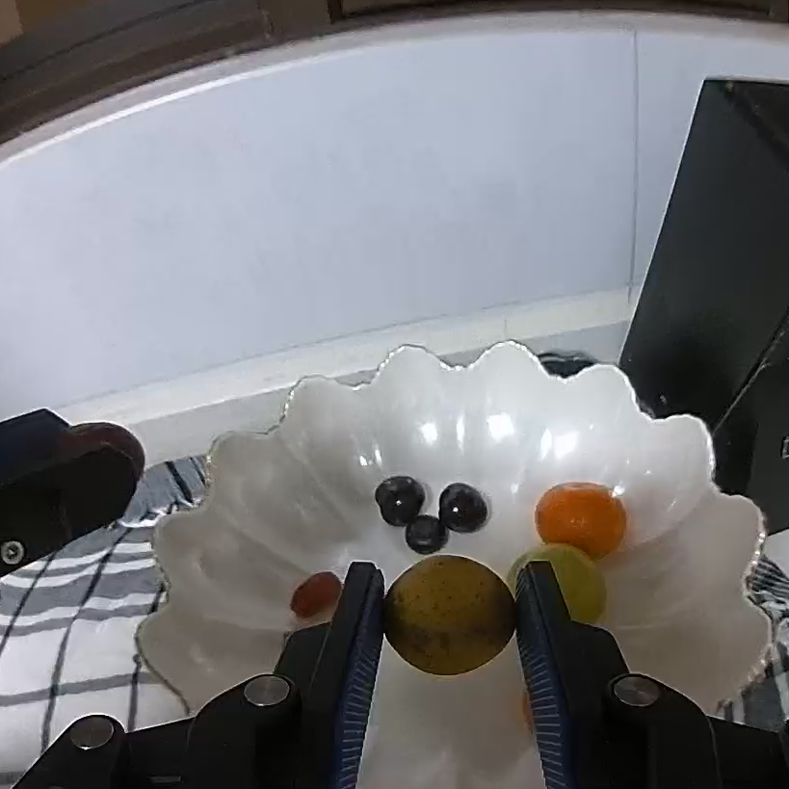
For the green fruit @ (x=582, y=584) to end up where the black knife block @ (x=731, y=332) is, the camera-frame move is 7.3 centimeters to the right, 11.3 centimeters up and 0.3 centimeters forward.
In the frame, the round yellow-brown fruit @ (x=448, y=615) relative to the green fruit @ (x=582, y=584) is on the left.
Looking at the image, the black knife block @ (x=731, y=332) is positioned relative to the round yellow-brown fruit @ (x=448, y=615) in this vertical direction: up.
Pushing the round yellow-brown fruit @ (x=448, y=615) to the green fruit @ (x=582, y=584) moves it, in depth from the camera, farther
